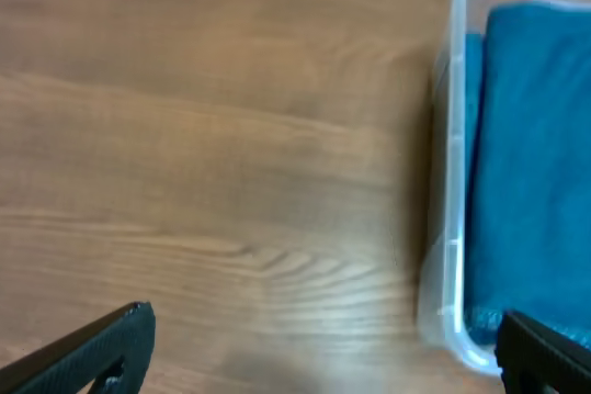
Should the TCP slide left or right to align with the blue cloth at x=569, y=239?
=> Right.
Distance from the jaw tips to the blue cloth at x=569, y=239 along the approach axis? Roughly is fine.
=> About 6 in, forward only.
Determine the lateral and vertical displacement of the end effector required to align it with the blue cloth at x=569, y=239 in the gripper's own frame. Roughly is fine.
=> Move 7 in to the right and 3 in down.
